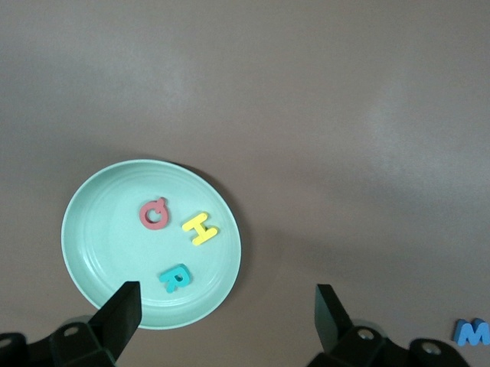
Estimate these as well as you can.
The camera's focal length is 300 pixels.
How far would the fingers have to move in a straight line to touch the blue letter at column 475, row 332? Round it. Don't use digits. Thirty-six centimetres.
